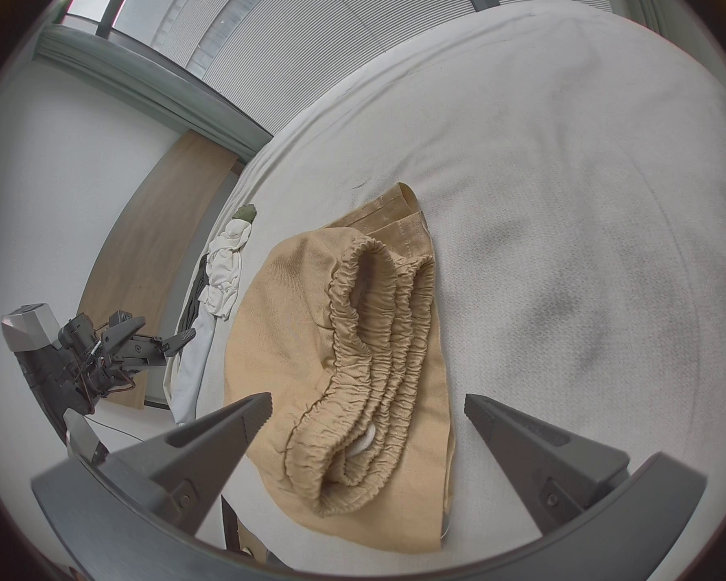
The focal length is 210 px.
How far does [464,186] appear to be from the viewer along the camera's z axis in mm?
144

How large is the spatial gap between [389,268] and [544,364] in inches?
3.76

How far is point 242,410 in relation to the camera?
67 millimetres

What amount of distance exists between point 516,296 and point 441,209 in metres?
0.087

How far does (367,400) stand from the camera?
10.4 centimetres

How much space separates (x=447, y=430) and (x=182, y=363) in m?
0.639

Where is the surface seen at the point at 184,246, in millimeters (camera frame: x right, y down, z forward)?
(-883, -220, 844)

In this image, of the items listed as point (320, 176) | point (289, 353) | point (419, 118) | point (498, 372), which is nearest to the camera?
point (498, 372)

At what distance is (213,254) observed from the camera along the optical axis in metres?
0.448

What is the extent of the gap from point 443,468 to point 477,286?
0.347 ft

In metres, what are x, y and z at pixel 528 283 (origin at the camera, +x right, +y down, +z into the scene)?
(0.092, -0.004, 0.098)

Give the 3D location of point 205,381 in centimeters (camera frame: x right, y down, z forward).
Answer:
(-33.4, 19.1, 36.3)

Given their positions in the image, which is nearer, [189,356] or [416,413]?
[416,413]

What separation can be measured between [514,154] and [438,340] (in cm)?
15.4

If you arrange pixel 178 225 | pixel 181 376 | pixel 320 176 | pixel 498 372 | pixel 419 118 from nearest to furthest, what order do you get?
pixel 498 372 < pixel 419 118 < pixel 320 176 < pixel 181 376 < pixel 178 225

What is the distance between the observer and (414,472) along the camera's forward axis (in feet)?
0.305

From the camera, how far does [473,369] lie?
10.4 cm

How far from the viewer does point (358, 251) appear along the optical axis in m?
0.105

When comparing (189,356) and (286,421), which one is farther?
(189,356)

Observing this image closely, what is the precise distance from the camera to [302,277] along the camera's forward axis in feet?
0.579

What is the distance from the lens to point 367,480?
9.3 cm

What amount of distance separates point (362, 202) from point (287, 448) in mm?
223

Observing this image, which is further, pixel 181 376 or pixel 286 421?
pixel 181 376
